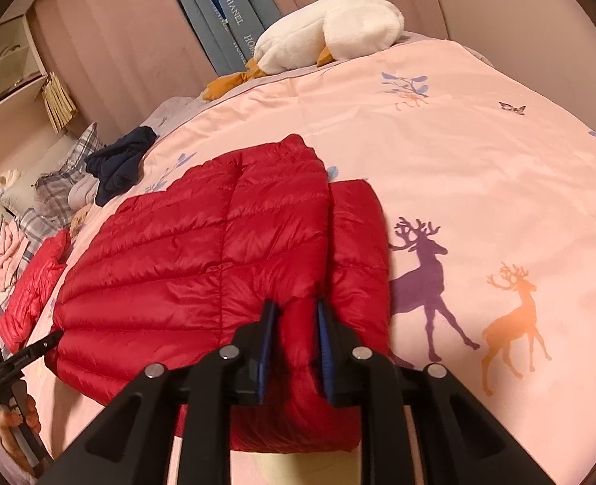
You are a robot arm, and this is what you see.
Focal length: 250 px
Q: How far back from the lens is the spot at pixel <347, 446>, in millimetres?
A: approx. 82 mm
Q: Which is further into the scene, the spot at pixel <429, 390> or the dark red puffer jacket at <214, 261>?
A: the dark red puffer jacket at <214, 261>
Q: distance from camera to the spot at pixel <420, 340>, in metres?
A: approx. 0.124 m
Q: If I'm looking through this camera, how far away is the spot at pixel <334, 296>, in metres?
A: approx. 0.124 m
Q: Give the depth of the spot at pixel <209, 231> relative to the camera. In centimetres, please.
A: approx. 15.5 cm
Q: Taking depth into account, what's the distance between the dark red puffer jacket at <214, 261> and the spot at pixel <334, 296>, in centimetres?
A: approx. 7.2 cm
